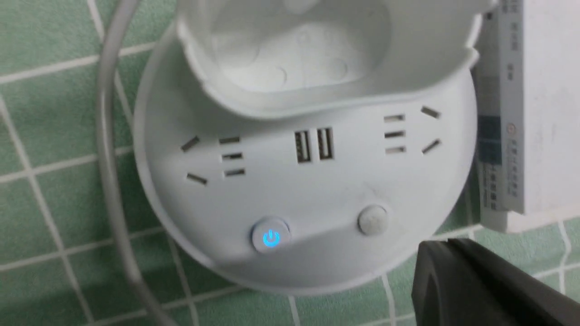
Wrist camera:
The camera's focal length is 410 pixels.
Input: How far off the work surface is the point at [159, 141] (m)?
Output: 0.030
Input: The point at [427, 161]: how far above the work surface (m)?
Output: 0.030
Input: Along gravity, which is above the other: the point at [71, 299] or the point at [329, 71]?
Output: point at [329, 71]
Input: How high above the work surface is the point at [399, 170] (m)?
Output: 0.030
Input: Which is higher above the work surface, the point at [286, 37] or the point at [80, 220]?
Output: point at [286, 37]
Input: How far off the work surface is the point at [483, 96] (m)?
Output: 0.021
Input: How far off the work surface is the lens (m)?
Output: 0.182
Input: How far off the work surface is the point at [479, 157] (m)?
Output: 0.016
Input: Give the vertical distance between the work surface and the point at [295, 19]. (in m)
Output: 0.029
